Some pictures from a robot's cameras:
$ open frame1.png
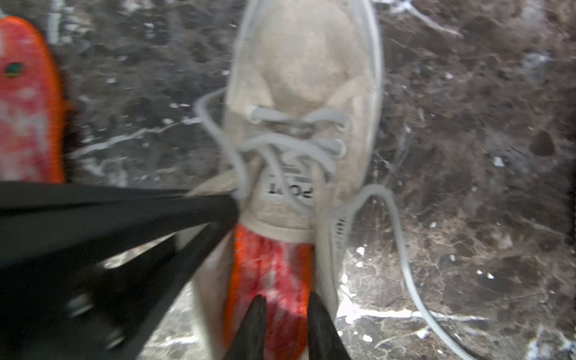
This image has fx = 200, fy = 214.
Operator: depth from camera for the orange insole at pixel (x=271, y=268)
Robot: About 11.7 cm.
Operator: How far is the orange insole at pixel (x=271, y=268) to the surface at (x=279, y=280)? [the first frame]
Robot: My estimate is 0.8 cm.
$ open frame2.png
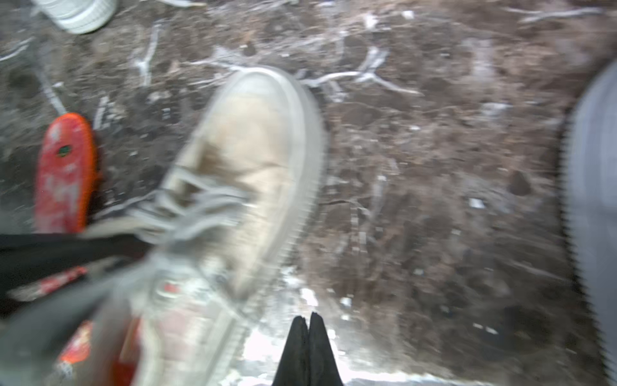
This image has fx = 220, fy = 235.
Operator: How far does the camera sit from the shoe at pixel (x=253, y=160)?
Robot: Estimated at 14.8 cm.
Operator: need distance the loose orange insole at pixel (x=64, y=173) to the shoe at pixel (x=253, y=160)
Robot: Best guess: 22.1 cm.
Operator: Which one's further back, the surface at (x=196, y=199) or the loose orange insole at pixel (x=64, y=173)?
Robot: My answer is the loose orange insole at pixel (x=64, y=173).
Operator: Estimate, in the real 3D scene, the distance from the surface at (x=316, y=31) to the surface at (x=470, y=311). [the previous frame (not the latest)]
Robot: About 21.3 cm, straight-line.
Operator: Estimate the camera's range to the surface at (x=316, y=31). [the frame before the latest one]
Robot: The surface at (x=316, y=31) sits about 10.9 cm away.
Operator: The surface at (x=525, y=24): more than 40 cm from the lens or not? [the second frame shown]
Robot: no
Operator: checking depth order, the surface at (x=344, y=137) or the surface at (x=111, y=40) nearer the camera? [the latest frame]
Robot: The surface at (x=344, y=137) is the nearer one.
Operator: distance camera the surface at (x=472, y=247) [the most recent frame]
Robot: The surface at (x=472, y=247) sits about 15.3 cm away.
